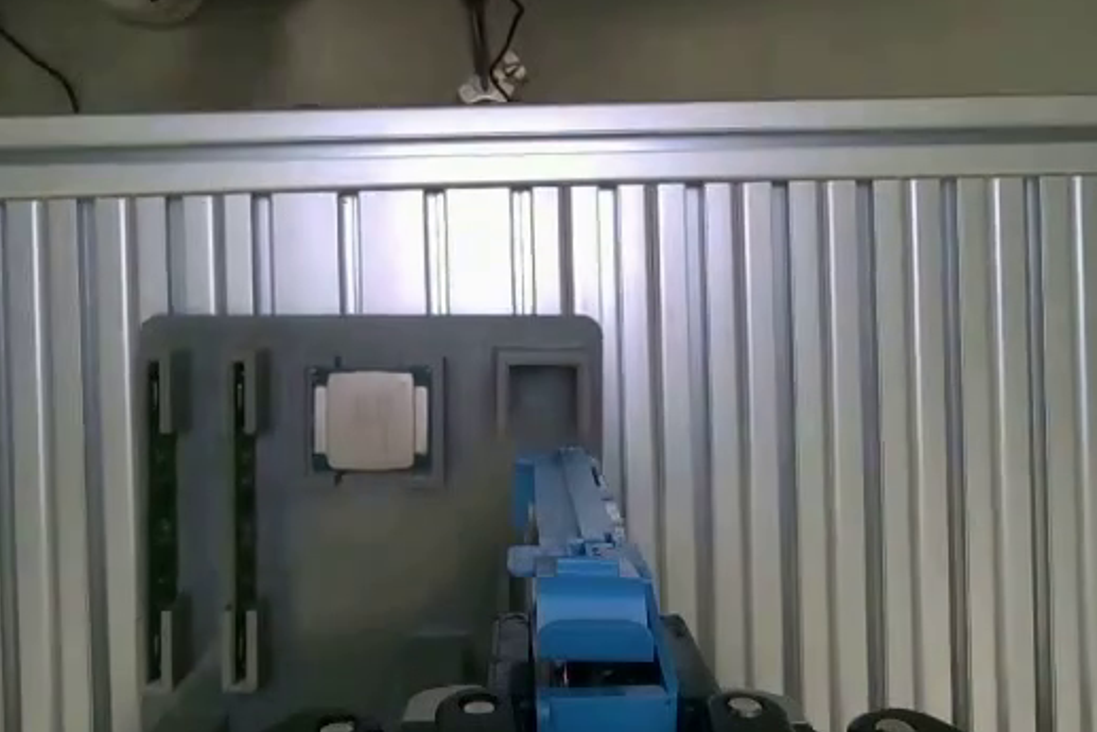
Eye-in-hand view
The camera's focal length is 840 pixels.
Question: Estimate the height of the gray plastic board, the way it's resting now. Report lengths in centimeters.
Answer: As it sits, the gray plastic board is 3.6 cm tall.

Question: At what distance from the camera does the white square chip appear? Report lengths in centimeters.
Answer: Relative to the camera, the white square chip sits at a depth of 35.5 cm.

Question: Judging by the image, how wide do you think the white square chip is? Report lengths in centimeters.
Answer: The physical width of the white square chip comes out to 4.7 cm.

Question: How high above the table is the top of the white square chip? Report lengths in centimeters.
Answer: Measured up from the table, the highest point of the white square chip is at 2.5 cm.

